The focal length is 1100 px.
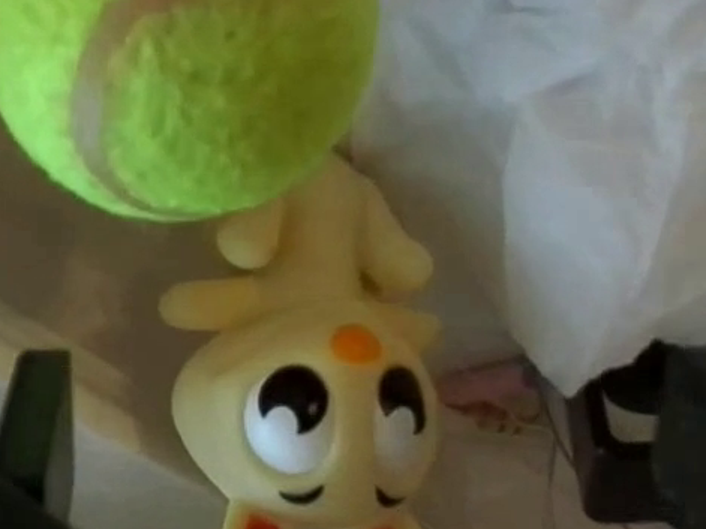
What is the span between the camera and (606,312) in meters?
0.242

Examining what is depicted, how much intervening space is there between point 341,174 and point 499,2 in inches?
2.45

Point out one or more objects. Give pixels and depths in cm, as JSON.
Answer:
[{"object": "fuzzy yellow-green tennis ball", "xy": [180, 17], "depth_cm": 14.4}]

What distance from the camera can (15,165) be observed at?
0.277 m

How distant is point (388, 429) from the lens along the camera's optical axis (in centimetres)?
23.1

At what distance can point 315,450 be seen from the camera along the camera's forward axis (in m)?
0.226

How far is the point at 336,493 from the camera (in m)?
0.228

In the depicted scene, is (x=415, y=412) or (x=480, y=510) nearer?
(x=415, y=412)

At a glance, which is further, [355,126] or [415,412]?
[355,126]

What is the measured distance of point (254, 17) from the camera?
148mm

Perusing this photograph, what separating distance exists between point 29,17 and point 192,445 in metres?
0.119

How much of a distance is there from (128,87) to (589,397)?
0.623 feet

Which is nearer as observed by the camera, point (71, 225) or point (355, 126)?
point (355, 126)

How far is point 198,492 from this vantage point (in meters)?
0.289

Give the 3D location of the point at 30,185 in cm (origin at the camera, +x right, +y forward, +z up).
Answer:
(-8.6, 28.4, 2.1)

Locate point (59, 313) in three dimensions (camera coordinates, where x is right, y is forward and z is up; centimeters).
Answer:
(-8.4, 30.5, -1.4)

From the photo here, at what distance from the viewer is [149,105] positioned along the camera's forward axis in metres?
0.149

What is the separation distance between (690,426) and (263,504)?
0.100m
